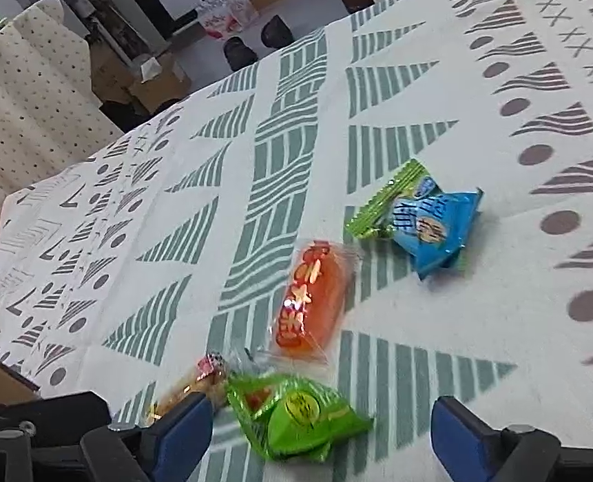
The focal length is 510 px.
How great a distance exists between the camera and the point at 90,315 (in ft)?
1.186

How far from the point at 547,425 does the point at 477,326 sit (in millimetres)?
53

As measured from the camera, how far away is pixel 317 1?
2.163 metres

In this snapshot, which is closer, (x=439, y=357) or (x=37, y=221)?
(x=439, y=357)

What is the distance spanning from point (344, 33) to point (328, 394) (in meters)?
0.399

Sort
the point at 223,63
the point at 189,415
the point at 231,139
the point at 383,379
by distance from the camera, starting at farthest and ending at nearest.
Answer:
the point at 223,63
the point at 231,139
the point at 383,379
the point at 189,415

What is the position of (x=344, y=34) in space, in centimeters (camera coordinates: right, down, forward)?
(4.5, -20.4, 47.6)

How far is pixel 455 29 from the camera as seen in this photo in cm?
36.5

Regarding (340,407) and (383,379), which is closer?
(340,407)

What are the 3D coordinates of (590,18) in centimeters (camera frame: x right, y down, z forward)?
(19.7, -15.6, 28.5)

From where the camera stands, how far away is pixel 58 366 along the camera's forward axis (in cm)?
33.6

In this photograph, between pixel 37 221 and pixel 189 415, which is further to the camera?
pixel 37 221

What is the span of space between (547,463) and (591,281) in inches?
4.95

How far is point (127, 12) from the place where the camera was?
3100mm

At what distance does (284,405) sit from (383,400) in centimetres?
4.1

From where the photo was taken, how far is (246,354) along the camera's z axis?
0.805 feet

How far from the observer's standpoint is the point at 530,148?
241 millimetres

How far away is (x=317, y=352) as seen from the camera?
220 millimetres

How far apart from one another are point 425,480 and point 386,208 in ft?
0.430

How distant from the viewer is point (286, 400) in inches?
6.93

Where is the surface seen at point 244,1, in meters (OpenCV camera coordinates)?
(-0.267, -1.208, 2.386)

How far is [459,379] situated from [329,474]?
6.0 centimetres

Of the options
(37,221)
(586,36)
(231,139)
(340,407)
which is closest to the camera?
(340,407)
